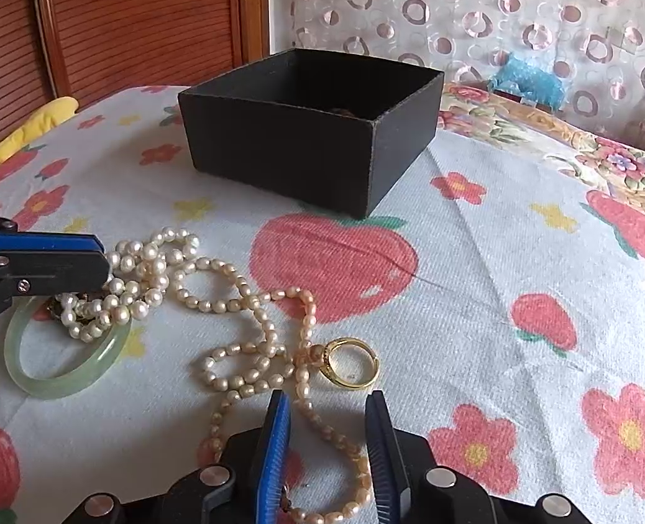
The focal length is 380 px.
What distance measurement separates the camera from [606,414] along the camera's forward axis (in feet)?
0.383

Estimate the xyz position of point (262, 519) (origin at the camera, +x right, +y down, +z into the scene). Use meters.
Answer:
(-0.012, 0.051, 0.063)

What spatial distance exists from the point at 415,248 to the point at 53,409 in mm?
183

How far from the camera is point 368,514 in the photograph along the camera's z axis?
9.8 cm

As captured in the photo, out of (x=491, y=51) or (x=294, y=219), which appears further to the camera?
(x=491, y=51)

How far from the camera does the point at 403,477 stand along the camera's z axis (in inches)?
2.92

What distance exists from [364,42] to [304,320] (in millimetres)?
2179

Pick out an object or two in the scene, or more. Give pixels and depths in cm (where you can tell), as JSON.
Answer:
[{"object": "black open box", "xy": [312, 128], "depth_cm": 18.0}, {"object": "gold ring", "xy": [353, 364]}, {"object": "green jade bangle", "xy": [67, 364]}, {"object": "pinkish pearl necklace", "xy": [256, 352]}]

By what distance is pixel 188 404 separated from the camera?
0.126 metres

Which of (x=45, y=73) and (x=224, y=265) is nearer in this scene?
(x=224, y=265)

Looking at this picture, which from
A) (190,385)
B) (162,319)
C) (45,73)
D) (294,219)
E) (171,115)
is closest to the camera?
(190,385)

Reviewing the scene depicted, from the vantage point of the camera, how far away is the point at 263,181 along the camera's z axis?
221 mm

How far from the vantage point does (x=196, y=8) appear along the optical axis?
996 mm

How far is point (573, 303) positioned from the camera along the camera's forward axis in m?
0.161

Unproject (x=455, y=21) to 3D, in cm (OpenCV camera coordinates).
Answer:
(66.4, -126.2, 160.3)

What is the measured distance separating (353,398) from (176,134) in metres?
0.267

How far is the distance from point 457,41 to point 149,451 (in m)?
2.127

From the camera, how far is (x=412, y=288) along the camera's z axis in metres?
0.167
